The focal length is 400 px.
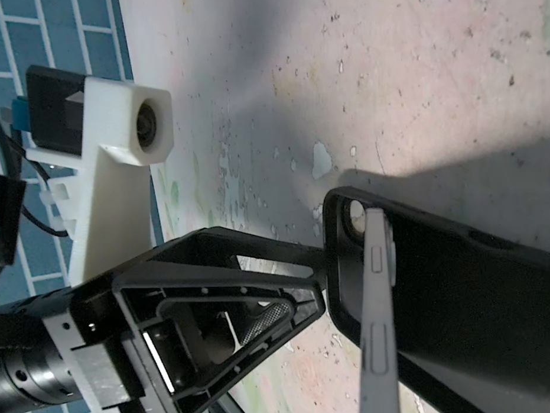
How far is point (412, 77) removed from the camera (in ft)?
0.508

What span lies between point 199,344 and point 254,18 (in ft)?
0.622

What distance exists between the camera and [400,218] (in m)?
0.160

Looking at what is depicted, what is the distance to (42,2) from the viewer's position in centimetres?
64.5

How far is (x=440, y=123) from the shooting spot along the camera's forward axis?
0.471 ft

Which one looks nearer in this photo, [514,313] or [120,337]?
[514,313]

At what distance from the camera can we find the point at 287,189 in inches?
10.37

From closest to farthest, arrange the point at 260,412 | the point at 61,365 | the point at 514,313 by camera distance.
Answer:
1. the point at 514,313
2. the point at 61,365
3. the point at 260,412

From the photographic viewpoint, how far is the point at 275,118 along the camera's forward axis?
0.265 meters

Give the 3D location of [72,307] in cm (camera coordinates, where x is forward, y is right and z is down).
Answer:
(16.7, -7.2, 3.7)

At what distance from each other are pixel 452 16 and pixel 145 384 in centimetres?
17.2

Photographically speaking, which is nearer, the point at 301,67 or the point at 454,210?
the point at 454,210

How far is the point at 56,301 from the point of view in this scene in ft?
0.584

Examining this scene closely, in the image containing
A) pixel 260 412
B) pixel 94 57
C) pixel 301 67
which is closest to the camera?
pixel 301 67

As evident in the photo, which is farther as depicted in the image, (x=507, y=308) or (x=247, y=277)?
(x=247, y=277)

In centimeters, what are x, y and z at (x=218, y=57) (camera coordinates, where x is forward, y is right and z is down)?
(34.0, -3.6, -10.1)

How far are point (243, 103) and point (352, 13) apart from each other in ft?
0.451

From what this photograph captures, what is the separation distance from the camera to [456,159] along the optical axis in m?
0.137

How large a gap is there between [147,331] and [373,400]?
0.358ft

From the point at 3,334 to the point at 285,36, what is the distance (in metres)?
0.188

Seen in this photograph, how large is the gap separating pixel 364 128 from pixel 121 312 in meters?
0.125

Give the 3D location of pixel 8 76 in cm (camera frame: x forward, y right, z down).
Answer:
(63.6, -31.9, -14.4)

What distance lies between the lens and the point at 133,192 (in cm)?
21.7
